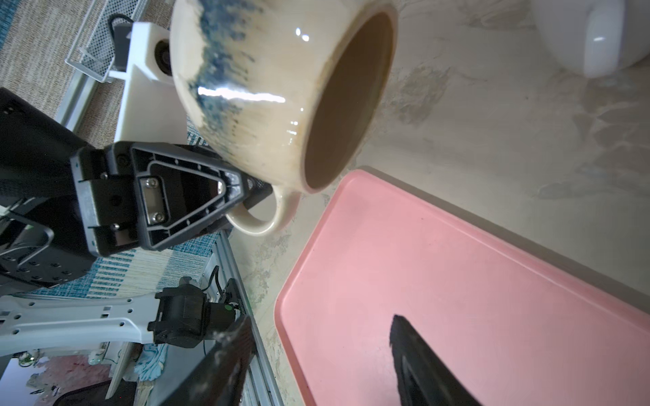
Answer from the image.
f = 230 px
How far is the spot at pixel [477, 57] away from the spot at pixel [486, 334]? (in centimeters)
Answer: 28.0 cm
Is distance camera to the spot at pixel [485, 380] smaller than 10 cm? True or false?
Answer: false
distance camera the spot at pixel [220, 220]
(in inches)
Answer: 6.2 in
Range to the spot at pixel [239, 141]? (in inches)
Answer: 3.6 in
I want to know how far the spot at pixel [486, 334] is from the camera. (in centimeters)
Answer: 18.5 cm
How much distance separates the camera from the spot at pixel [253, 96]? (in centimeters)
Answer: 8.0 cm
